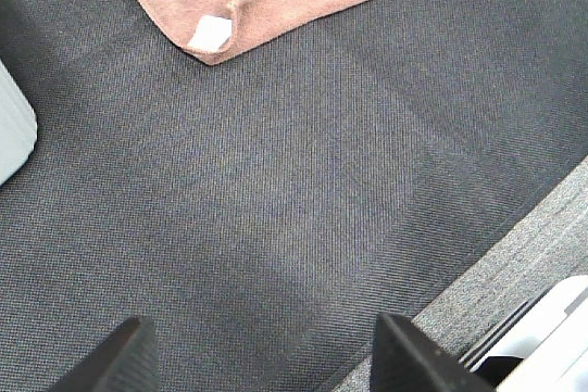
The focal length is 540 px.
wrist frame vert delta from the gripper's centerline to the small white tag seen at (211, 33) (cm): up by 6
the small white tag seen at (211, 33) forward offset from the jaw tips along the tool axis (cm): 32
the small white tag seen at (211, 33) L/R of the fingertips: left
